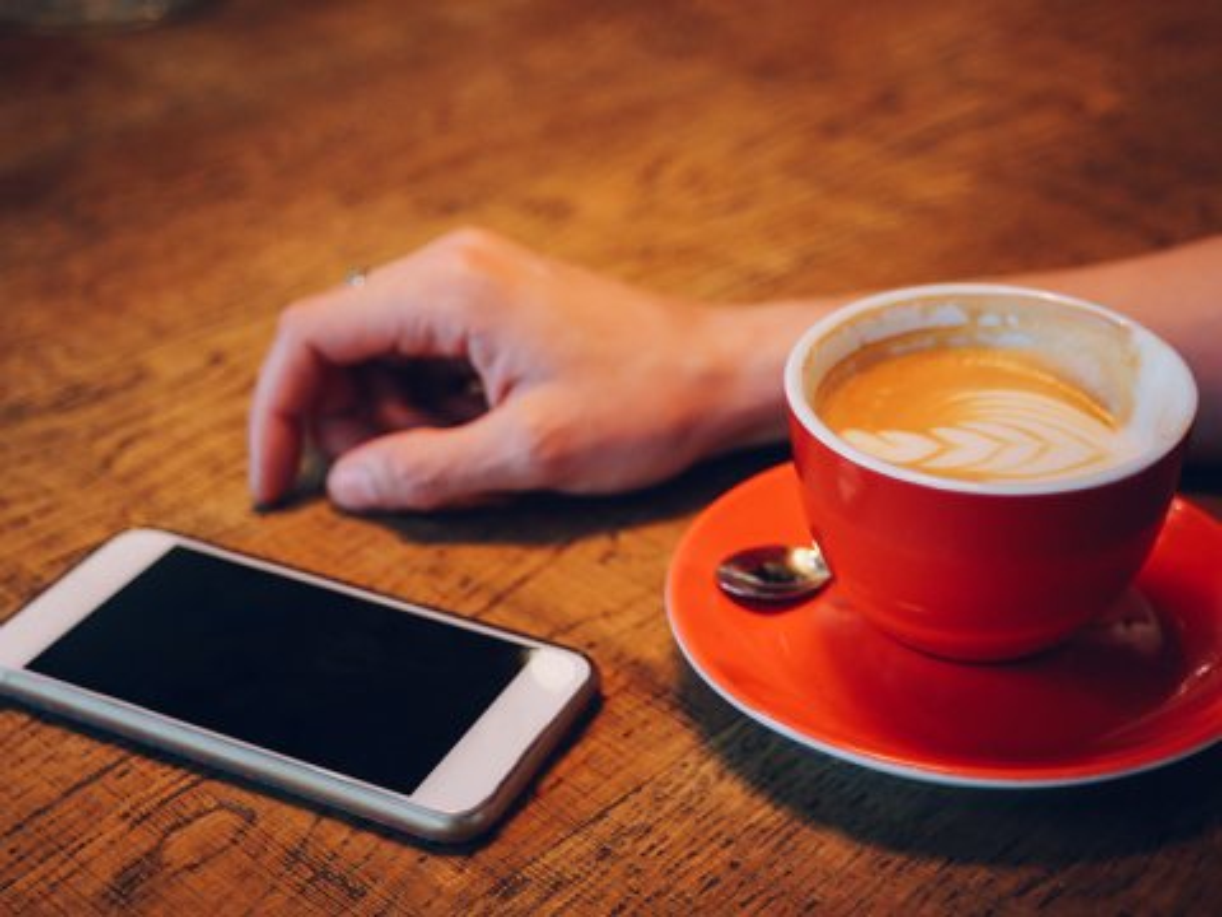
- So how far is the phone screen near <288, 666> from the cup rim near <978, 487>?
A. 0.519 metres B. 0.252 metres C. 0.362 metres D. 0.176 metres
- D
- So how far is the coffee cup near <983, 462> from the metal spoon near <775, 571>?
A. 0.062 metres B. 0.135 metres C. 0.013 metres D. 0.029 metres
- A
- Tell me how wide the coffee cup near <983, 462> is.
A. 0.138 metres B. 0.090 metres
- B
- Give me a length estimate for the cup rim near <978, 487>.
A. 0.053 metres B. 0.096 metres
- B
